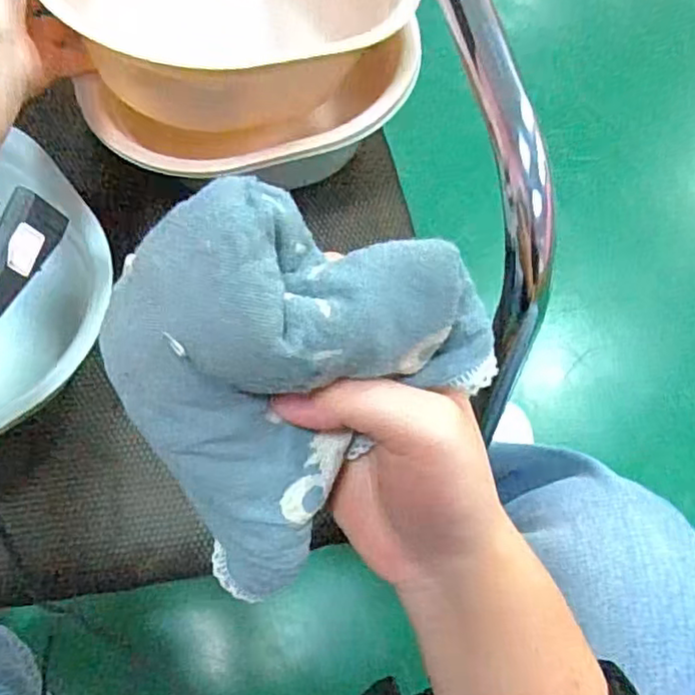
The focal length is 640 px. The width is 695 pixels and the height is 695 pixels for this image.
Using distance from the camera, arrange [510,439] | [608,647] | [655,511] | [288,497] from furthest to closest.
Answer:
1. [510,439]
2. [655,511]
3. [608,647]
4. [288,497]

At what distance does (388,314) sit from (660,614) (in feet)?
0.759

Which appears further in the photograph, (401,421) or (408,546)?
(408,546)

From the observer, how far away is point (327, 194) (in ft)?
1.733

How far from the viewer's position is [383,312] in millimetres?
185

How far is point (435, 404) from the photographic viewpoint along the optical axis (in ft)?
0.663

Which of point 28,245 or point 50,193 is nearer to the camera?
point 28,245

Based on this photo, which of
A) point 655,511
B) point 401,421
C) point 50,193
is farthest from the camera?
point 50,193

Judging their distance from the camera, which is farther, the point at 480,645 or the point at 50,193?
the point at 50,193

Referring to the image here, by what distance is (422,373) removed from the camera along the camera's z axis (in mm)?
211

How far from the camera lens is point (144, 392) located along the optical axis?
198 mm

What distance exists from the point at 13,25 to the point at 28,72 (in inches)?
0.92

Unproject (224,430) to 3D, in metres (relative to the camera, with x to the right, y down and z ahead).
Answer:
(-0.040, 0.027, 0.207)

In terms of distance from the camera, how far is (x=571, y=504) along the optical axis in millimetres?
363

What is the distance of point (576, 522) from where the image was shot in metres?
0.346

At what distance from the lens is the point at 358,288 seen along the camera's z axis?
18.2 cm

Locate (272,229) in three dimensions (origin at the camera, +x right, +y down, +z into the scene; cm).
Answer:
(-2.1, -3.4, 18.3)

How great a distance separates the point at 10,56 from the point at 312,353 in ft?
0.887

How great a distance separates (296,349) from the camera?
6.92 inches

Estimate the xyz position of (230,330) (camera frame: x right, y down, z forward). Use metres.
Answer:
(-0.033, -0.005, 0.179)

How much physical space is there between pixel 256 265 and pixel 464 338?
0.074m

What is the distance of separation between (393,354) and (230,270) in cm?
5.5

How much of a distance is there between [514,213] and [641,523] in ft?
0.582
